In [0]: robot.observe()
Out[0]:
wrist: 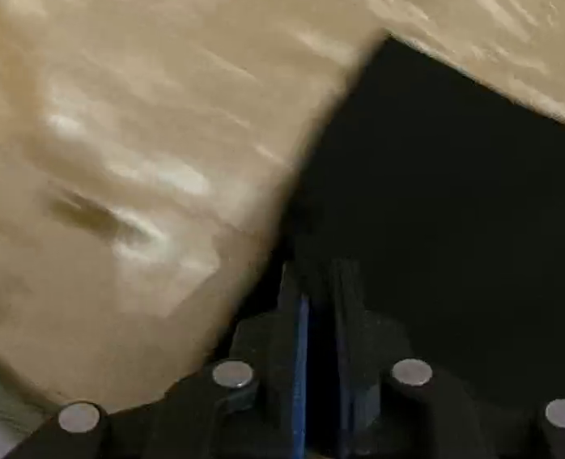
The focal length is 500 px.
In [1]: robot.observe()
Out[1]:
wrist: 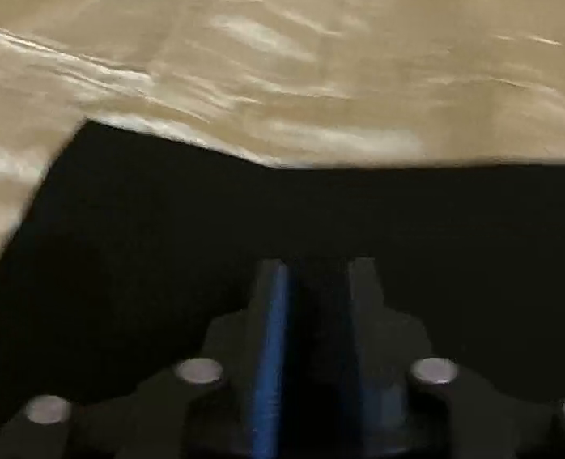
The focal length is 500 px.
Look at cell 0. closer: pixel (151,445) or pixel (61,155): Pixel (151,445)
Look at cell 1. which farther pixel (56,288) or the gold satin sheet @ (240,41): The gold satin sheet @ (240,41)
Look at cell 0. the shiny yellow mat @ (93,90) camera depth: 15.8 centimeters
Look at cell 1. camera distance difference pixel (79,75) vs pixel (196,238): 3.3 centimeters
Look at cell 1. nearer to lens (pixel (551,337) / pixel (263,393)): Pixel (263,393)
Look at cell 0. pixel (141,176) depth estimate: 14.9 centimeters
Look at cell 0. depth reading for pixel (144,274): 13.6 centimeters
